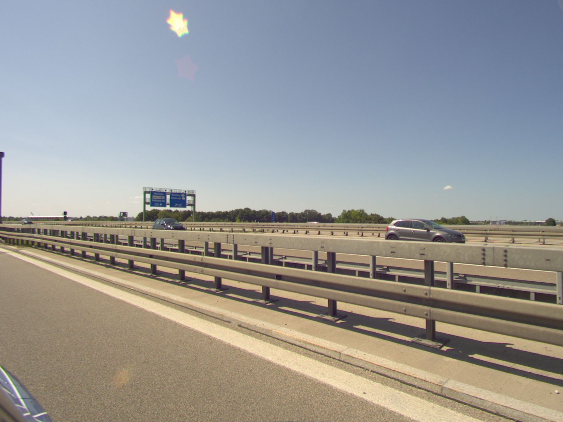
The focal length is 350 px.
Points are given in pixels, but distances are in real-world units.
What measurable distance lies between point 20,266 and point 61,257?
184cm

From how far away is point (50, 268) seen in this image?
10.6 meters

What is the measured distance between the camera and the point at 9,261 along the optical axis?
1270 cm

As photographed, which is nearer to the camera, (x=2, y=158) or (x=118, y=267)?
(x=118, y=267)

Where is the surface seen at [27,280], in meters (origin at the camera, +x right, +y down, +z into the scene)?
(-6.22, 1.65, 8.77)

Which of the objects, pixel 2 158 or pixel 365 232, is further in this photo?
pixel 2 158

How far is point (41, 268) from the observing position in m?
10.7

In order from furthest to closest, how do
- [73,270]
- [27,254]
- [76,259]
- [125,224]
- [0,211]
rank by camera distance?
[125,224] > [0,211] > [27,254] > [76,259] > [73,270]

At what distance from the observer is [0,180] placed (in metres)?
31.5

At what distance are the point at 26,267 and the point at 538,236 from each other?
71.5 feet

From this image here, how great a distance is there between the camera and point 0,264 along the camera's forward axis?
40.0ft

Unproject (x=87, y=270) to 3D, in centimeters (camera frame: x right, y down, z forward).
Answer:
(-526, 157, 969)

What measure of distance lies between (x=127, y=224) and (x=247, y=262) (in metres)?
57.2

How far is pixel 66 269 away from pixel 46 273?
57cm

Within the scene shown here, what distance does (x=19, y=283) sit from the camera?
8204 mm

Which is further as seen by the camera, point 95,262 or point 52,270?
point 95,262

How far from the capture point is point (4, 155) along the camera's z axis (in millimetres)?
31743

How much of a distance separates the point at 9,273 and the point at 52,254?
15.6 ft

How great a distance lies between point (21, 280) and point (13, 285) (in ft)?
2.22

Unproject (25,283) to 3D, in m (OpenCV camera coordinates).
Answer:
(-5.90, 1.62, 8.24)

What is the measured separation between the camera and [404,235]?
18.3m

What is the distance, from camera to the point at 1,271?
10.2 metres

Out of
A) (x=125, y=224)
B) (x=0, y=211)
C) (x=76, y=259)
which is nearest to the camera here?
(x=76, y=259)
